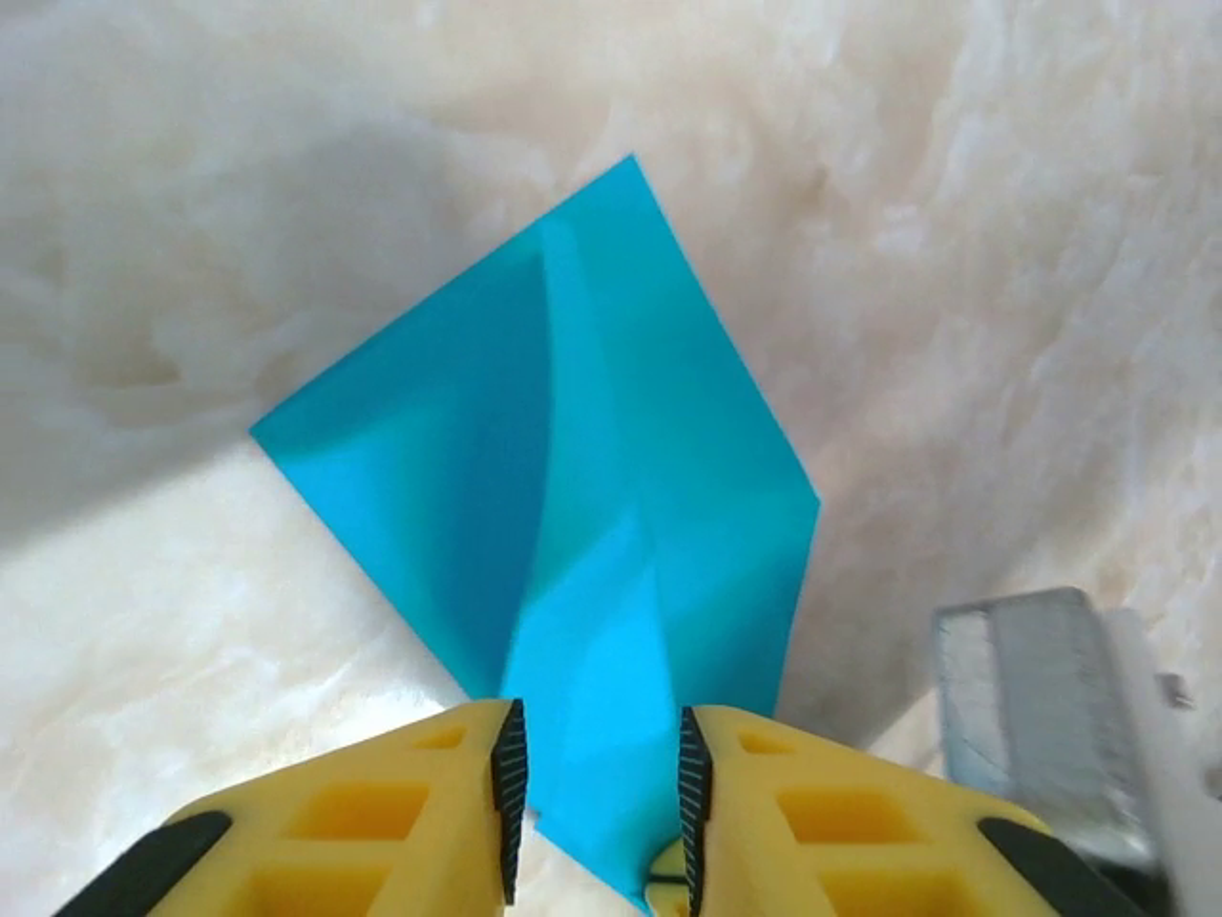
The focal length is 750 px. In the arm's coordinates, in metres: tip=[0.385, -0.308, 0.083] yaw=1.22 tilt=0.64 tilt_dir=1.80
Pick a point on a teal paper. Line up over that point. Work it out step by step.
Teal paper: pixel (554, 463)
Spot straight below the gripper: (428, 604)
Gap right in the image ≈ 0.026 m
Gap up in the image ≈ 0.027 m
Image right, in the arm's axes = (cos(yaw), sin(yaw)) = (cos(1.22), sin(1.22)) = (0.344, 0.939)
Image up, in the arm's axes = (-sin(yaw), cos(yaw)) = (-0.939, 0.344)
Move = gap right * image right + gap up * image up = 0.026 * (0.344, 0.939) + 0.027 * (-0.939, 0.344) = (-0.016, 0.034) m
New position = tip + move = (0.385, -0.308) + (-0.016, 0.034) = (0.369, -0.274) m
Length of the move = sqrt((-0.016)^2 + 0.034^2) = 0.038 m
Lined up before the move (within 0.02 m)? 0.038 >= 0.02, so no
